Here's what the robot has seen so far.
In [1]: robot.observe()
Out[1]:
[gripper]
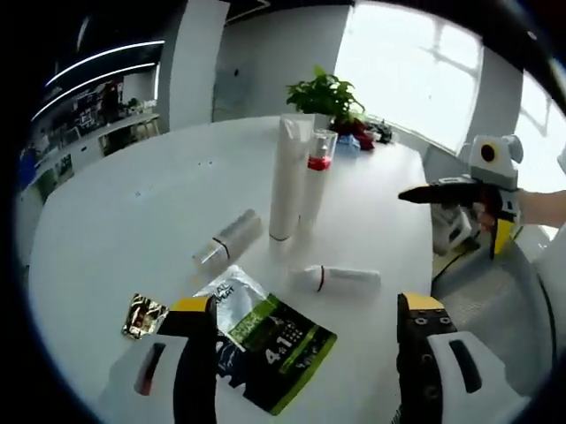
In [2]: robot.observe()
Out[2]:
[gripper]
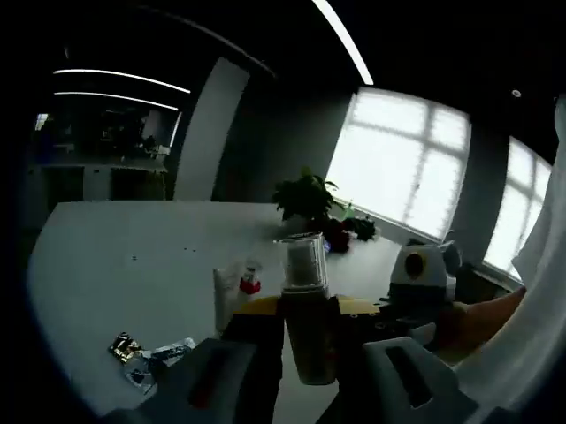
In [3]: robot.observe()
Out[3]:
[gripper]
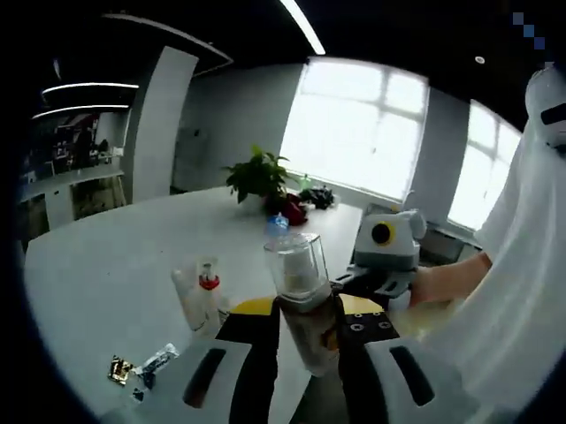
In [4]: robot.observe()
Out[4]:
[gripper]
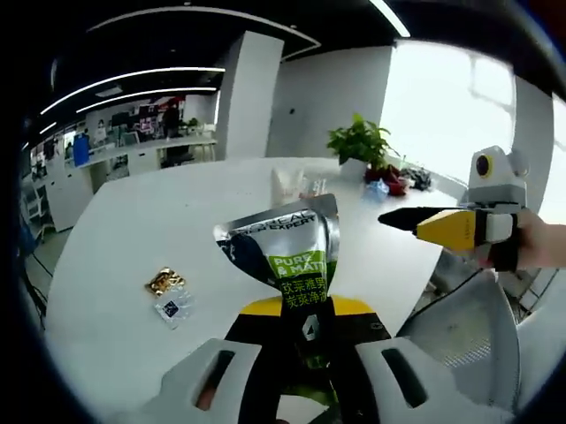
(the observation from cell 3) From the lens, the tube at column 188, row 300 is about 0.258 m away.
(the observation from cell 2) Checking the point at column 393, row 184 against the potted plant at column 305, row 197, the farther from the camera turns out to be the point at column 393, row 184.
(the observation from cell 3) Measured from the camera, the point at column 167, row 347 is 0.235 m away.
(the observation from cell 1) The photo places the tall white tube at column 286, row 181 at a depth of 0.194 m.
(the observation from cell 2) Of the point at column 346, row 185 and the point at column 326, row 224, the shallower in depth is the point at column 326, row 224.
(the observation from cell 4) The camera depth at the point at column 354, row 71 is 2.033 m.
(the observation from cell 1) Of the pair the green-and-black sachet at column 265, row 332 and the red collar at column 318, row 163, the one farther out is the red collar.
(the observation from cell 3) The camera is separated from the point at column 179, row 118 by 2.070 m.
